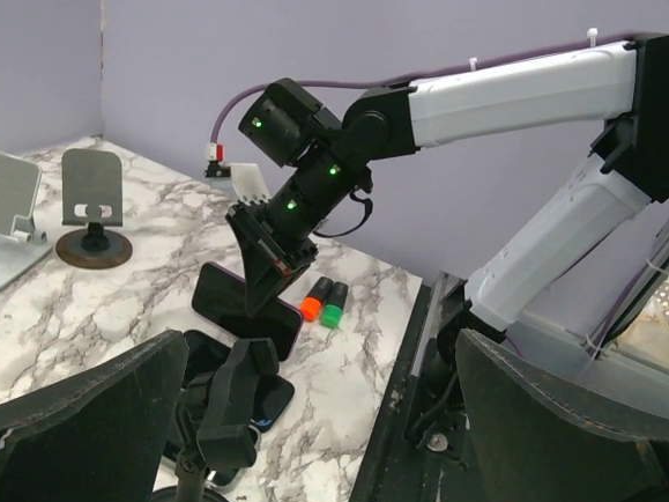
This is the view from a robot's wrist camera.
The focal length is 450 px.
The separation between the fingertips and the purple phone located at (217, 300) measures 43.6 centimeters.
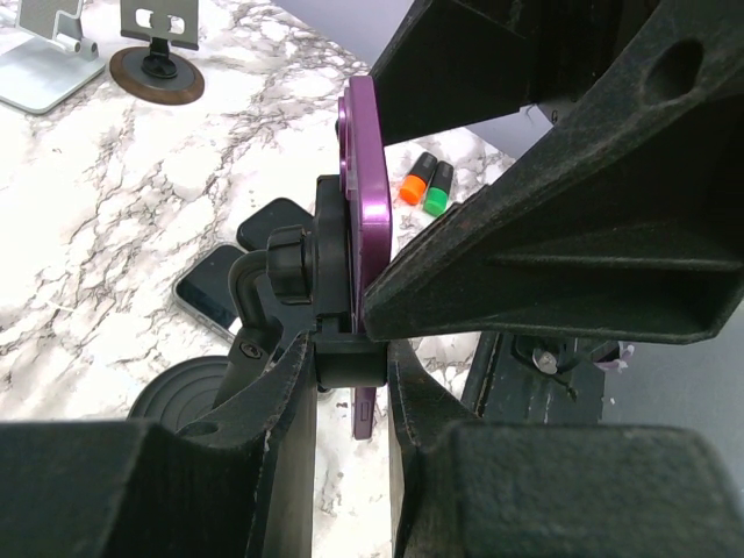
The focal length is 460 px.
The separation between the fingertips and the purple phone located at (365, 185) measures 5.9 centimeters.
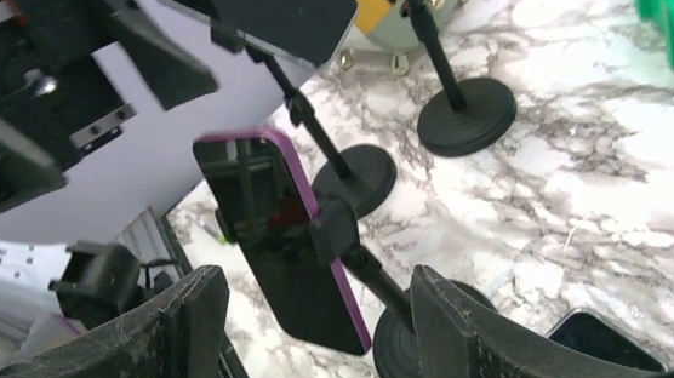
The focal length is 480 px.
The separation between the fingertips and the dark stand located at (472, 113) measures 41.7 centimeters.
